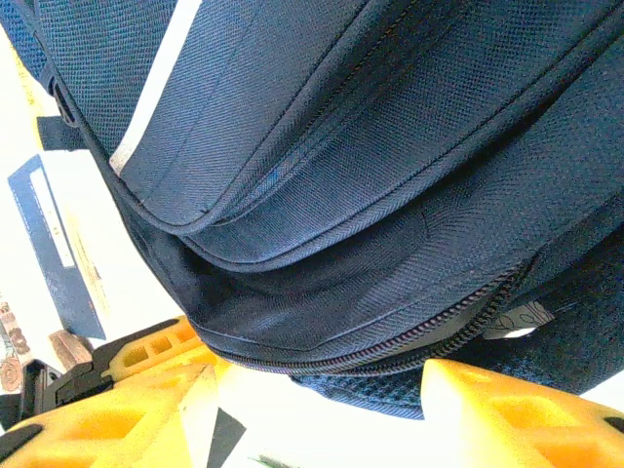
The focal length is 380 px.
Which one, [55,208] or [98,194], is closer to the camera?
[98,194]

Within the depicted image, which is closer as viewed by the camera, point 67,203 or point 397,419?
point 397,419

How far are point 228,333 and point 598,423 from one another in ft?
0.36

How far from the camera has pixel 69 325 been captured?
0.45 metres

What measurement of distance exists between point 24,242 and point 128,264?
0.25 meters

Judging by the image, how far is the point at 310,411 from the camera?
0.746 feet

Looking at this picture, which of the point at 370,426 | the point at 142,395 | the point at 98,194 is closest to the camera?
the point at 142,395

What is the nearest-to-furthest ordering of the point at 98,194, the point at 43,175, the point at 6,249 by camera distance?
1. the point at 98,194
2. the point at 43,175
3. the point at 6,249

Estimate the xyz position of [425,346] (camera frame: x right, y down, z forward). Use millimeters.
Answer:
(32, 32, 109)

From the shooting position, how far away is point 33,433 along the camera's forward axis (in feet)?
0.20

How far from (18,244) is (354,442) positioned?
1.630ft

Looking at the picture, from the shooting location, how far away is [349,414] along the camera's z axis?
208mm

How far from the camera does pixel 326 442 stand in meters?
0.23

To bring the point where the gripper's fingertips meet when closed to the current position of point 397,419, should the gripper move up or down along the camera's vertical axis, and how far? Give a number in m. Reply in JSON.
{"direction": "down", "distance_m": 0.057}

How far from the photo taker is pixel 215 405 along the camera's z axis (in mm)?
95

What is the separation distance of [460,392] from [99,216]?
1.079 ft

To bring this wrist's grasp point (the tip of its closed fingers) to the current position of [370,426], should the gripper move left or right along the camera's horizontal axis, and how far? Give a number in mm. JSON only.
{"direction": "right", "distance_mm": 29}

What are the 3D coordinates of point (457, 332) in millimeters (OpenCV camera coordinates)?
(39, 27, 104)

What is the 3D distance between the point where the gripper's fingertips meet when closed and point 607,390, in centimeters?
10.7

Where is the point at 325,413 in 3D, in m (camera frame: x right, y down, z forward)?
(0.006, 0.104, 0.220)

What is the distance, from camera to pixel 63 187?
1.123ft

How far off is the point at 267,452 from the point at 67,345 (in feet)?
0.92

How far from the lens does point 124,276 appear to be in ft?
1.07

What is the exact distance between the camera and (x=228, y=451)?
0.540ft

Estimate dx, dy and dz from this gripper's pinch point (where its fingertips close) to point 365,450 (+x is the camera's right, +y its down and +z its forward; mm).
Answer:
(27, 85, 116)

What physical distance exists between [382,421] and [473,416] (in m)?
0.14

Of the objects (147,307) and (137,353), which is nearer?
(137,353)
